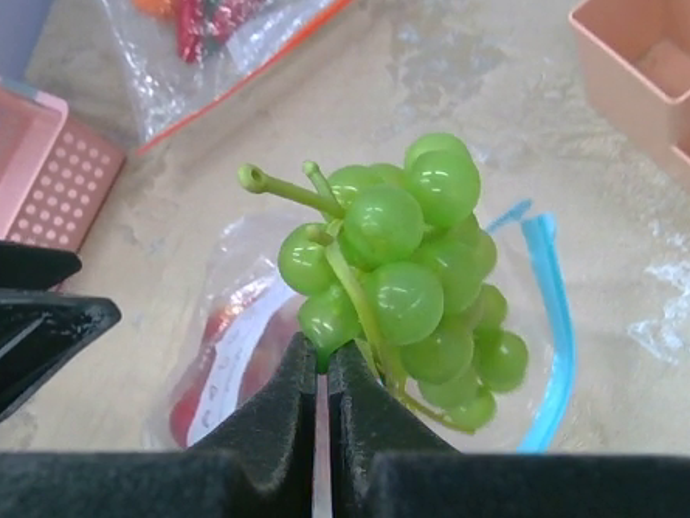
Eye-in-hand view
Question: Which is at less depth: the spot at pixel column 504, row 349 or the spot at pixel column 261, row 33?
Answer: The spot at pixel column 504, row 349.

Question: From the camera, how far is the spot at pixel column 383, row 445?
Answer: ~8.0 cm.

Question: What distance separates the spot at pixel column 304, row 334 from the camera?
Answer: ~14.0 cm.

Question: How far from the camera would you say the spot at pixel column 39, row 16 is?
Answer: ~82.1 cm.

Question: what is distance of the spot at pixel column 255, row 19 to the camera
Answer: ~57.5 cm.

Question: How far back from the lens is the spot at pixel column 439, row 377?
Answer: ~15.1 cm.

